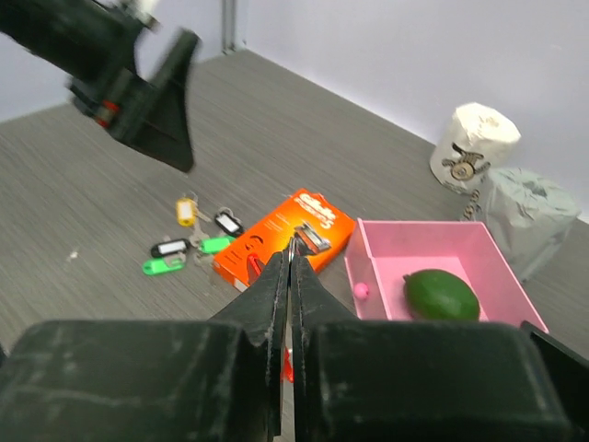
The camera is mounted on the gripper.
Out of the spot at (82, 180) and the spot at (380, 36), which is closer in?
The spot at (82, 180)

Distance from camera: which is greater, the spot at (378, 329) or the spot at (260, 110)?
The spot at (260, 110)

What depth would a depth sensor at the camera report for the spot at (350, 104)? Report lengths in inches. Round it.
~30 inches

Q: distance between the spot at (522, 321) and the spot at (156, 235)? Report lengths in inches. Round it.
~17 inches

